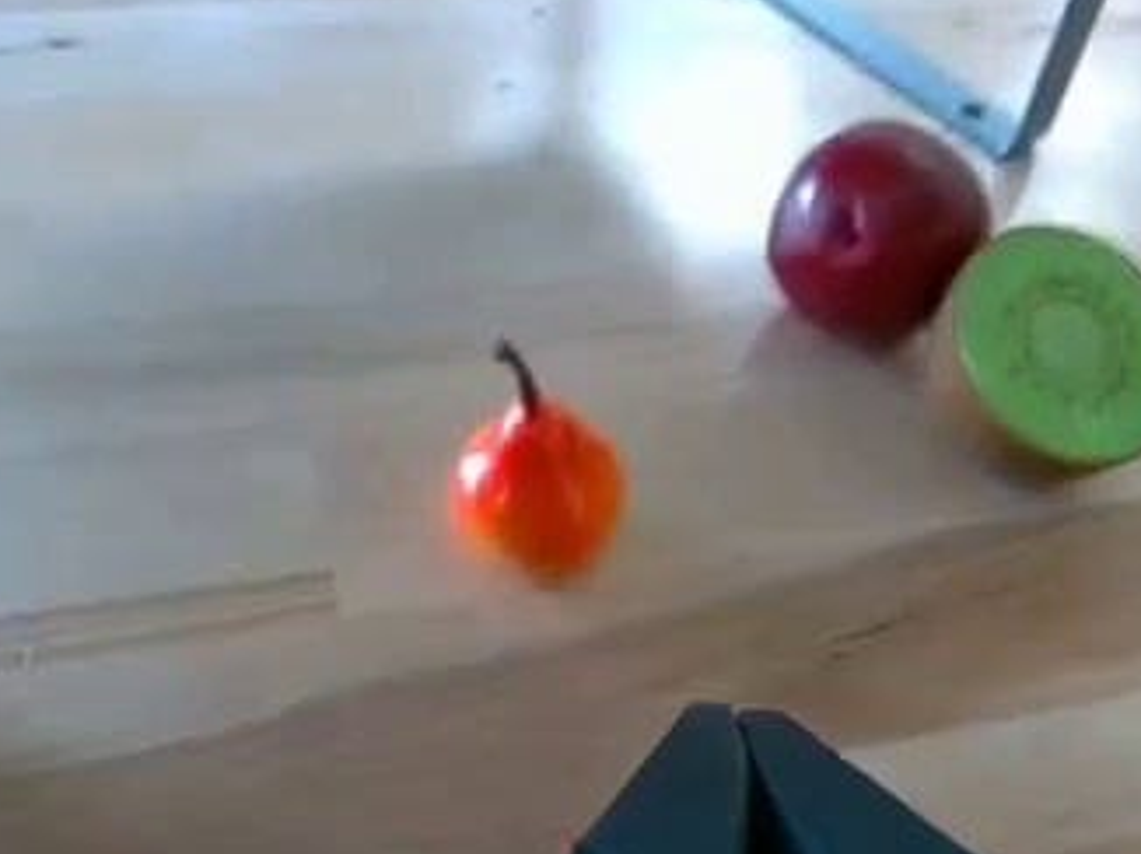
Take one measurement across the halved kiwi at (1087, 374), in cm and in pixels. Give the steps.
Physical size: about 5.1 cm
Endpoints: (996, 238), (1140, 454)
Size in pixels = sqrt((1140 - 996)^2 + (454 - 238)^2) = 260 px
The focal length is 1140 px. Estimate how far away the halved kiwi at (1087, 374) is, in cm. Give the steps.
Depth = focal length * physical size / size in pixels = 1140 * 5.1 / 260 = 22.4 cm
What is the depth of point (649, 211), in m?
0.28
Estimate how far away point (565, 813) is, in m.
0.19
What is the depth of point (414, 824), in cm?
18.8
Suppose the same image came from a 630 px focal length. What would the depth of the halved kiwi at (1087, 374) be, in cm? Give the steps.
Depth = focal length * physical size / size in pixels = 630 * 5.1 / 260 = 12.4 cm
